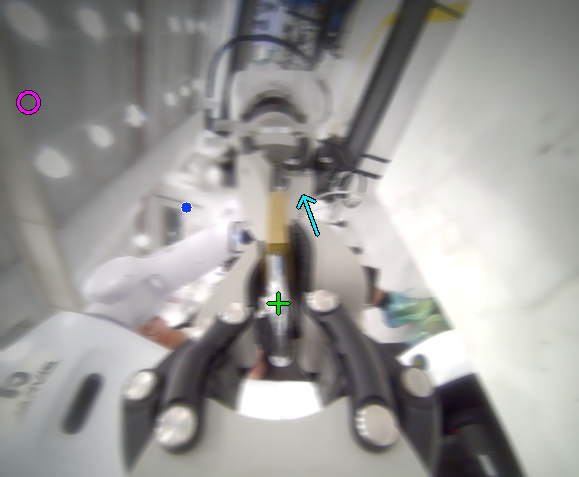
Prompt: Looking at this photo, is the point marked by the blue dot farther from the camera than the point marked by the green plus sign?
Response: Yes.

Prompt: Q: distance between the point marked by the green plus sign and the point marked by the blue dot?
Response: 5.58 m.

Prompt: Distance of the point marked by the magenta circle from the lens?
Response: 2.62 m.

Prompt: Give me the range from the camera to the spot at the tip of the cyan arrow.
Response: 0.18 m.

